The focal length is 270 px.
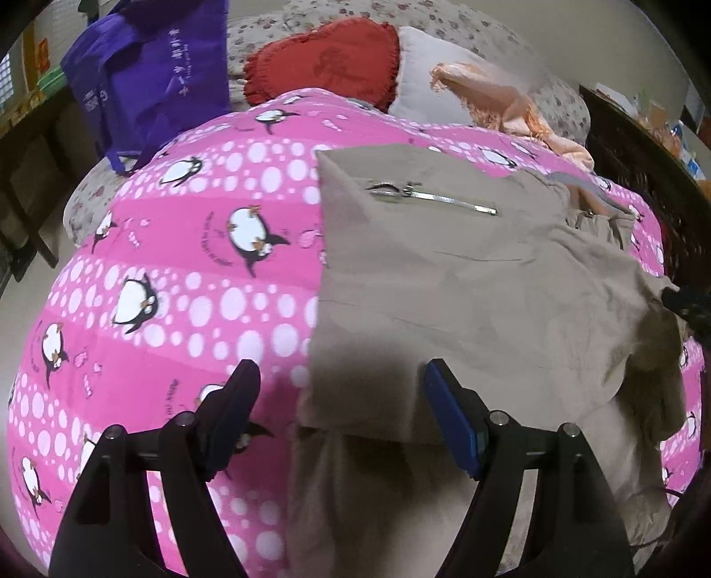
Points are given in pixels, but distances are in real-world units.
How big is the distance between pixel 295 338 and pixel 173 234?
0.138 metres

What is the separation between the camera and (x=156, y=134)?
290mm

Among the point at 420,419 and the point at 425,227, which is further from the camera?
the point at 425,227

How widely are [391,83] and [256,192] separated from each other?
1.903 ft

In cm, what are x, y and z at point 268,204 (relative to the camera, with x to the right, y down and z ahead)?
(-5.7, -6.9, 20.2)

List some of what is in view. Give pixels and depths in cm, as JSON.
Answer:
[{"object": "beige garment", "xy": [465, 285], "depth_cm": 16.4}, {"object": "blanket", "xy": [177, 266], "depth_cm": 18.3}]

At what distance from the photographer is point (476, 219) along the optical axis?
17.9cm

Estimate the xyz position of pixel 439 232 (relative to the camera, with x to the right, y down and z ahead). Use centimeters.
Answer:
(6.5, -4.0, 17.2)

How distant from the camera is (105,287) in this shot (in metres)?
0.171

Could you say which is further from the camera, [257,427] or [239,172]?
[239,172]

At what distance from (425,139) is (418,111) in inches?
14.36

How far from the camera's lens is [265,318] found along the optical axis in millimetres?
175

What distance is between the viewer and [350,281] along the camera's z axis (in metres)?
0.161

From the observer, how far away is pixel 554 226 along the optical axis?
18.5cm

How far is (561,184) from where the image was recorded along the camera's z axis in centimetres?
20.7

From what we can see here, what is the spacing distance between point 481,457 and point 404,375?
72 mm

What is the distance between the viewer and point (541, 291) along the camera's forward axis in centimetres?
17.2

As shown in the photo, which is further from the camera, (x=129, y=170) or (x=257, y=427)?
(x=129, y=170)
